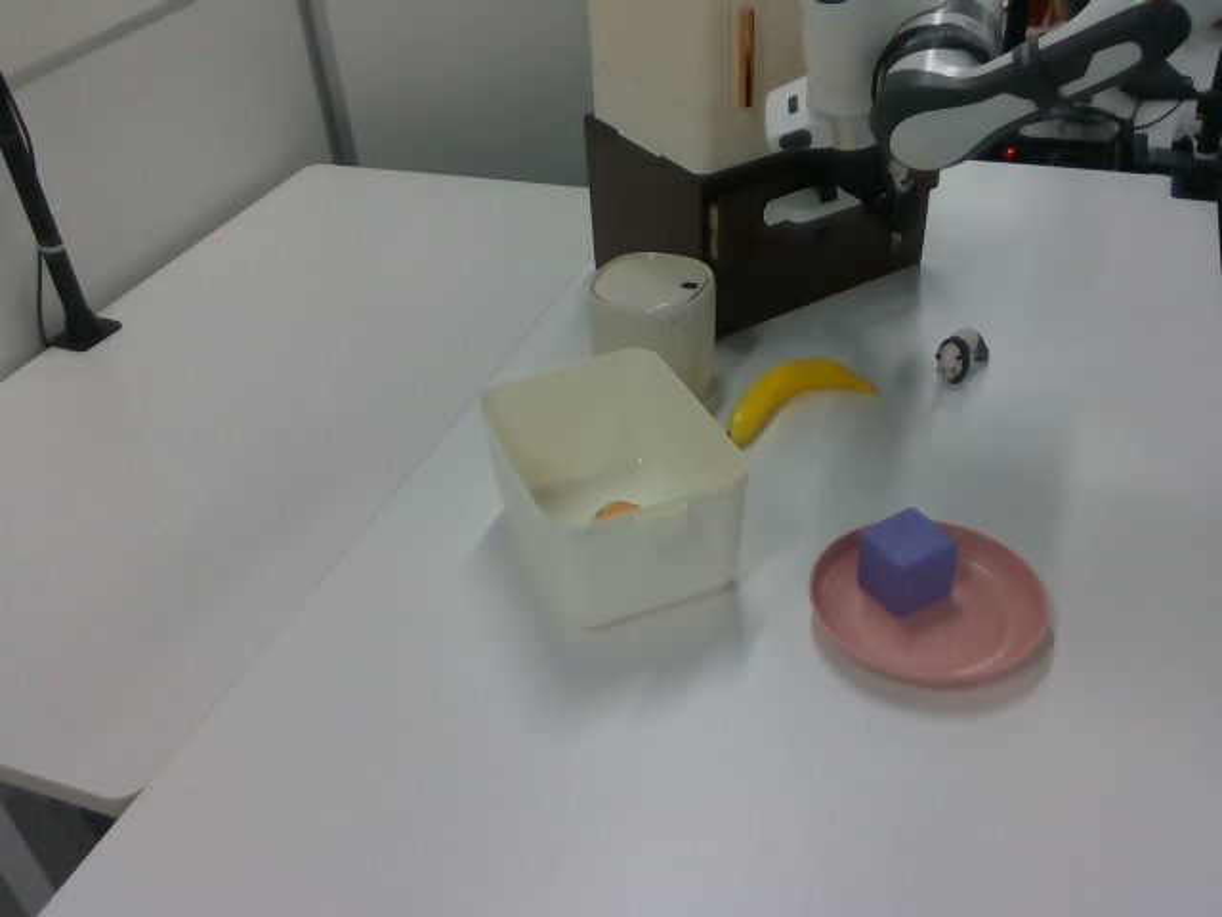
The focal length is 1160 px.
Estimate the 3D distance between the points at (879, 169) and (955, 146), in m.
0.196
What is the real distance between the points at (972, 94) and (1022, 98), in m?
0.039
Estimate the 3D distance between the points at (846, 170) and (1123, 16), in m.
0.337
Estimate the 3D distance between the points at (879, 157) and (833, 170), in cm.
4.9
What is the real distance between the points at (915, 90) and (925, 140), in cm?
4.3
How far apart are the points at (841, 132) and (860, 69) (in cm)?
8.2
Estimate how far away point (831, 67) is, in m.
1.059
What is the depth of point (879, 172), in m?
1.190
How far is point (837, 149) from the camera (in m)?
1.167
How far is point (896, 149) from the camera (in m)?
1.017
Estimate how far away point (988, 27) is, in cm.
100.8
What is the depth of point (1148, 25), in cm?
88.4
